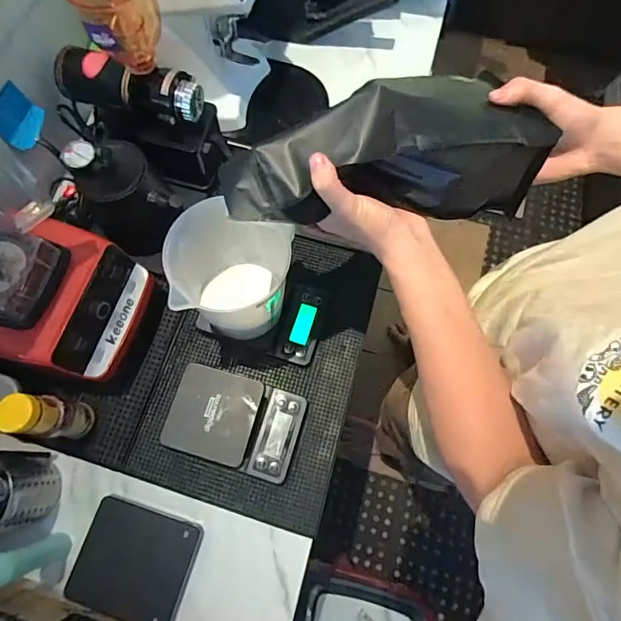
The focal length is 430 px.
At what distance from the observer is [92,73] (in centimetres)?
60.4

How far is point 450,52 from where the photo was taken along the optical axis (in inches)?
68.54

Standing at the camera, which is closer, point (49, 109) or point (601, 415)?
point (601, 415)

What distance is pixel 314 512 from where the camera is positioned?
25.07 inches

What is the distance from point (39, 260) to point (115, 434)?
0.285 metres

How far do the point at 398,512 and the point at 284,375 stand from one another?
2.916 ft

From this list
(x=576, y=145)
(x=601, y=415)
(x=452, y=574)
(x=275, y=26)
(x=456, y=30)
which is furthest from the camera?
(x=456, y=30)

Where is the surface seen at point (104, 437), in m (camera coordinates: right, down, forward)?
(-0.310, 0.190, 0.652)

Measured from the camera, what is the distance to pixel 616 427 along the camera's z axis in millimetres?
226

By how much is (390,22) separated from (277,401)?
82.6cm

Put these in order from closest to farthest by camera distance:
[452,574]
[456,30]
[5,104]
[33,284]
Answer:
[33,284] → [5,104] → [452,574] → [456,30]

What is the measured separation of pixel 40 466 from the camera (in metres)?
0.614

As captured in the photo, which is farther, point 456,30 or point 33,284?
point 456,30

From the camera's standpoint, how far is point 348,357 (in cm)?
70.5

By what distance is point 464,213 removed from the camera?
43.4cm

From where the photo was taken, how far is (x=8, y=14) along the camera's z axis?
1.832 ft

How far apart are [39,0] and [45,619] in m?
0.821

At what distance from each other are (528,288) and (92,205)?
1.837 ft

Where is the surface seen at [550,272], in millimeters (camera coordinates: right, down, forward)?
(216, -35, 400)

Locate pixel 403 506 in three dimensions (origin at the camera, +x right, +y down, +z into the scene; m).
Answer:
(0.278, 0.591, 1.356)

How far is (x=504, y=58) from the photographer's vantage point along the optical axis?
179.6 cm

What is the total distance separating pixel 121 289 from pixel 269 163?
328mm

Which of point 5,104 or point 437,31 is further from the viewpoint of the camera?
point 437,31
